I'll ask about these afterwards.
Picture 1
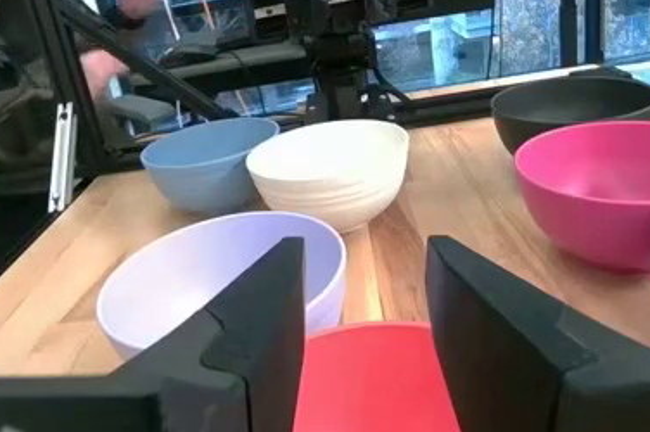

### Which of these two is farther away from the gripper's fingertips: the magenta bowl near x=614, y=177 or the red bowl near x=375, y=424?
the magenta bowl

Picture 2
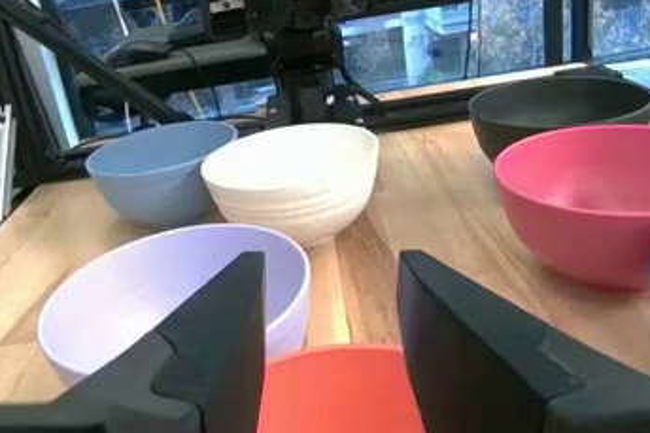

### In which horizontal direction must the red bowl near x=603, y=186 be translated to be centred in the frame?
left

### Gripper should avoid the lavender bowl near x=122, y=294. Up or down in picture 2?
up

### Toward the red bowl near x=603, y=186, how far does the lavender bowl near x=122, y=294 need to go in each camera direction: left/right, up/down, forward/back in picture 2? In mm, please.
348 millimetres to the right, 65 millimetres up, 91 millimetres forward

